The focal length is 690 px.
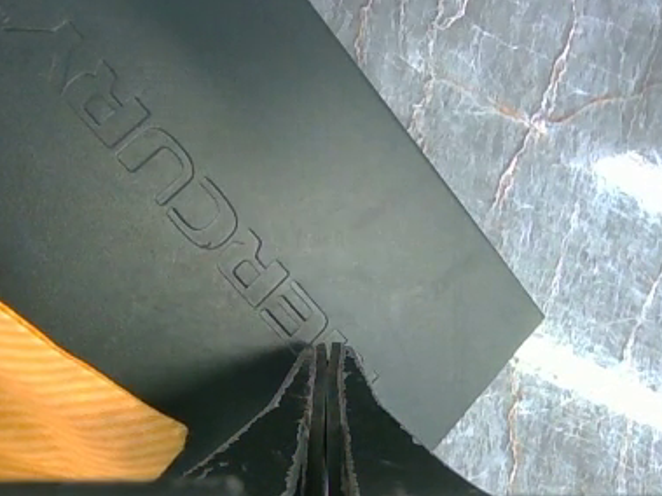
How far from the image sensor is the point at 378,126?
0.518ft

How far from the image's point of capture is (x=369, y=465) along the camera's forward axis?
84 mm

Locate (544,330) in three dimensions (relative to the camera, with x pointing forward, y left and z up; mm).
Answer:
(211, -66, -26)

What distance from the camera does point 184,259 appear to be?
0.139m

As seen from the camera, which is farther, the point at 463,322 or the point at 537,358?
the point at 537,358

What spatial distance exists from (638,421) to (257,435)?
0.177m

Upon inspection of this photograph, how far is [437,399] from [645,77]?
0.139 m

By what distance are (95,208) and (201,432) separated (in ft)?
0.165

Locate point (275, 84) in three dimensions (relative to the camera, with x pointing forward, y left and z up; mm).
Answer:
(147, 12, 34)

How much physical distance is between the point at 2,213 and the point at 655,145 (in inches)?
7.98

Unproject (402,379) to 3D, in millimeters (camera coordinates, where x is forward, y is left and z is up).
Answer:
(162, -17, -31)

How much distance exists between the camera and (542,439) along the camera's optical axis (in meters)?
0.210

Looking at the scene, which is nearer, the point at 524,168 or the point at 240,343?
the point at 240,343

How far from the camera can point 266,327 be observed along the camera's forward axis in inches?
5.78

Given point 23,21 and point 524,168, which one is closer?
point 23,21

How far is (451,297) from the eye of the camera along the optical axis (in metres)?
0.167

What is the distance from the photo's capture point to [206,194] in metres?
0.141

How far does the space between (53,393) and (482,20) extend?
6.12 inches

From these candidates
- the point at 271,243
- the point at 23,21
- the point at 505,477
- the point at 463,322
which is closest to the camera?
the point at 23,21

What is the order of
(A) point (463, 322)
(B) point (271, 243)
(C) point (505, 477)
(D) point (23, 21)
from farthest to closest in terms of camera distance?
(C) point (505, 477)
(A) point (463, 322)
(B) point (271, 243)
(D) point (23, 21)

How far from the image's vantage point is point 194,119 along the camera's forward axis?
0.458 feet

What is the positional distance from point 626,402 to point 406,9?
14.5cm

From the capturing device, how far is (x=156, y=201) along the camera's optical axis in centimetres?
13.6
